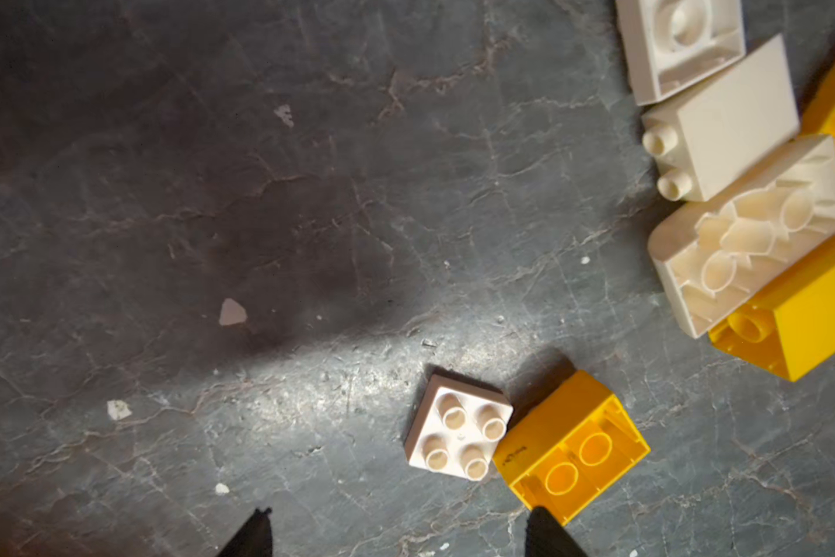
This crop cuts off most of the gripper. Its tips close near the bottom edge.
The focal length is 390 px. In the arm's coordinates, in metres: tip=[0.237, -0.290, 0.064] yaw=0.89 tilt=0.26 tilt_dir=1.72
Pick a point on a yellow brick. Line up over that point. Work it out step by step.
Yellow brick: at (806, 315)
Going straight down, the gripper lands at: (369, 411)
Error right in the picture ≈ 0.145 m
Error up in the picture ≈ 0.036 m
Picture right, in the arm's axes = (cos(yaw), sin(yaw)) = (cos(0.89), sin(0.89)) = (0.629, 0.777)
Picture up, in the arm's axes = (-sin(yaw), cos(yaw)) = (-0.777, 0.629)
Move = error right * picture right + error up * picture up = 0.145 * (0.629, 0.777) + 0.036 * (-0.777, 0.629) = (0.063, 0.135) m
Goal = tip + move = (0.237, -0.290) + (0.063, 0.135) = (0.300, -0.155) m
Length of the move = sqrt(0.063^2 + 0.135^2) = 0.149 m
Lined up already (within 0.02 m)? 0.149 >= 0.02, so no
